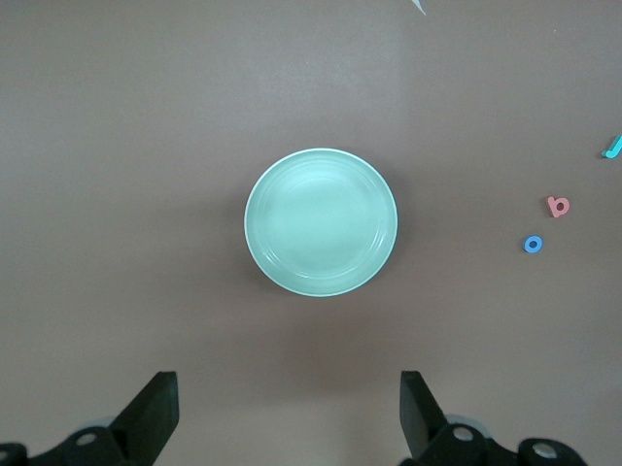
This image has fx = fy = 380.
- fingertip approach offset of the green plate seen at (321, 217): 349 mm.
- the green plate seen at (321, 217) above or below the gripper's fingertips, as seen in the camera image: Above.
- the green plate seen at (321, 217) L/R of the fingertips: Right.
